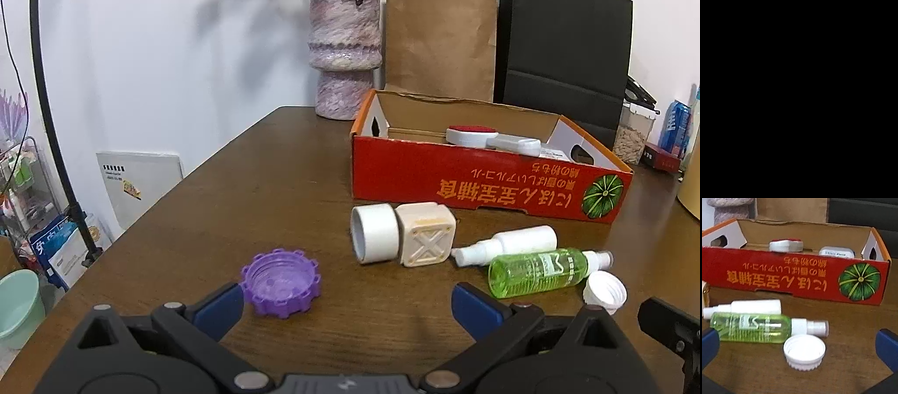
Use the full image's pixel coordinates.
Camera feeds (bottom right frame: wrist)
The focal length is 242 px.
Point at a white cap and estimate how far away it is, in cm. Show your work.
Position in the image: (805, 352)
Edges: (783, 352), (825, 352)
Size in pixels = 825 - 783 = 42 px
Real size ≈ 4.1 cm
Distance = focal length * real size / size in pixels = 242 * 4.1 / 42 = 23.6 cm
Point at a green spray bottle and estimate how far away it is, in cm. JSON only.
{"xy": [759, 328], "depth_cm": 24.7}
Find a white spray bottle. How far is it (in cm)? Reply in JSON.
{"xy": [746, 307], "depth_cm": 28.2}
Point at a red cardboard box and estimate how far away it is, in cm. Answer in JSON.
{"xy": [785, 274], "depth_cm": 34.9}
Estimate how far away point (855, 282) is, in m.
0.33
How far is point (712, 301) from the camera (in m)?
0.34
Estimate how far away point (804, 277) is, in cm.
34.5
